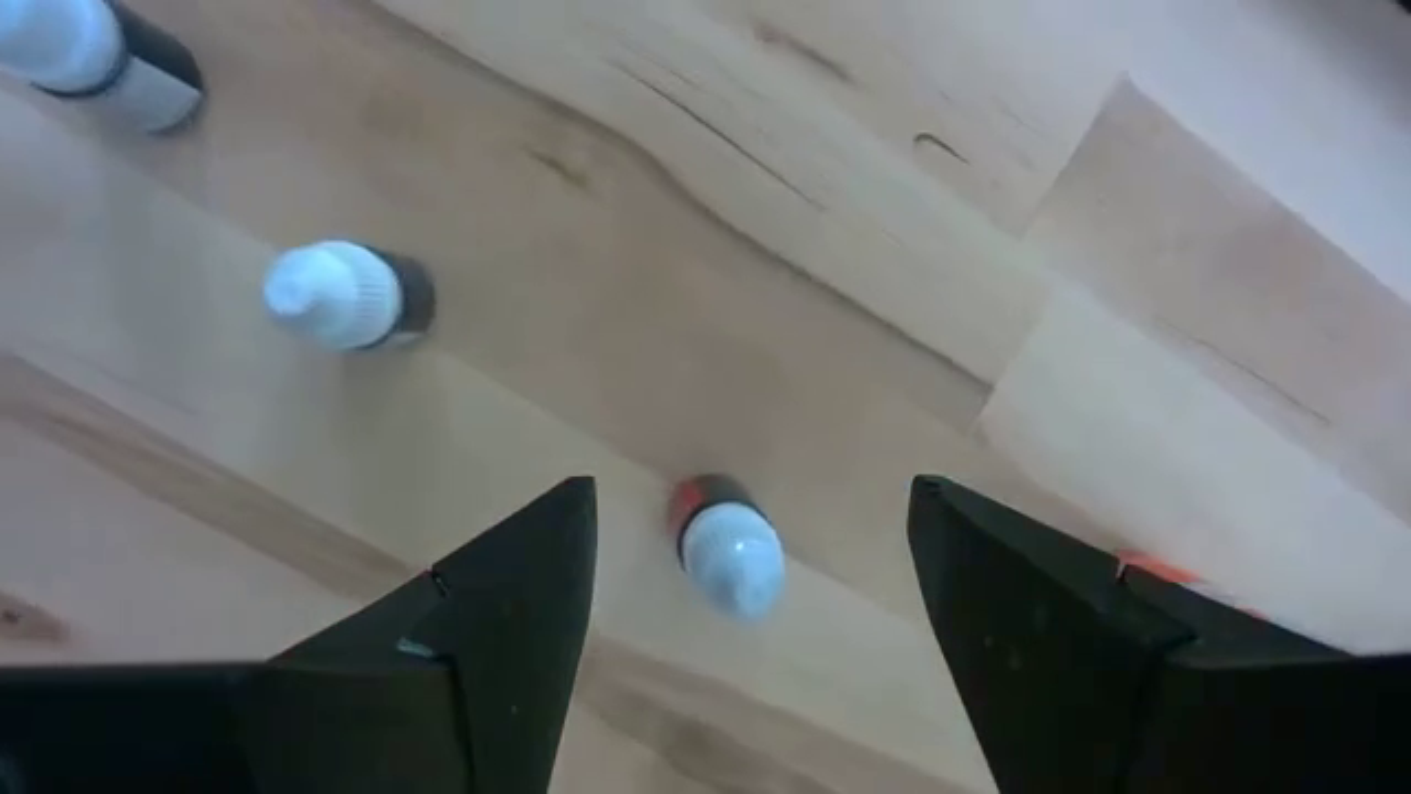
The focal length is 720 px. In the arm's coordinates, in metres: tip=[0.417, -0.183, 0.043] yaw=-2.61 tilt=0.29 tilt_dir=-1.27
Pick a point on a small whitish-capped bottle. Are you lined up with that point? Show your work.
Small whitish-capped bottle: pixel (728, 552)
Where the gripper would land: (733, 460)
Gap right in the image ≈ -0.006 m
Gap up in the image ≈ -0.009 m
Image right, in the arm's axes = (cos(yaw), sin(yaw)) = (cos(-2.61), sin(-2.61)) = (-0.862, -0.507)
Image up, in the arm's axes = (-sin(yaw), cos(yaw)) = (0.507, -0.862)
Move = gap right × image right + gap up × image up = -0.006 × (-0.862, -0.507) + (-0.009) × (0.507, -0.862) = (0.001, 0.011) m
Target = tip + move = (0.417, -0.183) + (0.001, 0.011) = (0.418, -0.172) m
Distance to move = √(0.001² + 0.011²) = 0.011 m
Lined up (within 0.02 m)? 0.011 < 0.02, so yes
